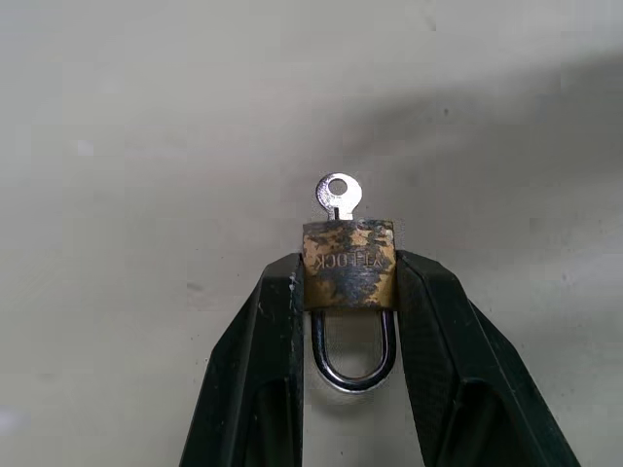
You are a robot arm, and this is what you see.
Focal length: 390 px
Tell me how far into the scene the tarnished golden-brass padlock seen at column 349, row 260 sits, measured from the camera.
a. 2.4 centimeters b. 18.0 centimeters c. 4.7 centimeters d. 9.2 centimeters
d. 9.2 centimeters
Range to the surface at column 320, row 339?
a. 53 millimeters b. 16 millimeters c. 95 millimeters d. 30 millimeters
c. 95 millimeters
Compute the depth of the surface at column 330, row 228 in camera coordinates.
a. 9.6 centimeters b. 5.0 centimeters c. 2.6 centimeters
a. 9.6 centimeters
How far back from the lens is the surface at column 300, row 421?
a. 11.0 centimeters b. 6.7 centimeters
b. 6.7 centimeters
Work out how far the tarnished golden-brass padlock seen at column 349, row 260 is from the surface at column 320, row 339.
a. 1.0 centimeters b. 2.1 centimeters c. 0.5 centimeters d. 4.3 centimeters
b. 2.1 centimeters
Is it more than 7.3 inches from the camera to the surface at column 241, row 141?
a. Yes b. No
b. No
